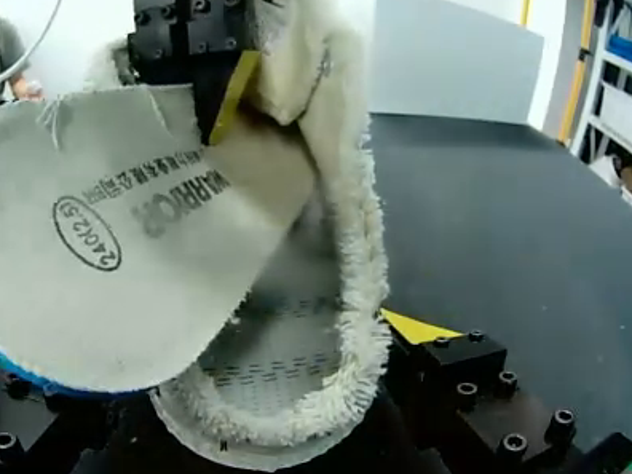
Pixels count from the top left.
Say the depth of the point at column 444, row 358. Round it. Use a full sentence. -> The point at column 444, row 358 has a depth from the camera of 7 cm.
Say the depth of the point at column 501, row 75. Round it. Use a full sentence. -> The point at column 501, row 75 has a depth from the camera of 36 cm.
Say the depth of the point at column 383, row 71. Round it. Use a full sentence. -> The point at column 383, row 71 has a depth from the camera of 32 cm.
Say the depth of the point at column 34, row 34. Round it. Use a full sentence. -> The point at column 34, row 34 has a depth from the camera of 91 cm.
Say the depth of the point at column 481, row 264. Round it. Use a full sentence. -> The point at column 481, row 264 has a depth from the camera of 17 cm.
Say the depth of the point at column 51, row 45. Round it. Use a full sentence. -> The point at column 51, row 45 has a depth from the camera of 100 cm.
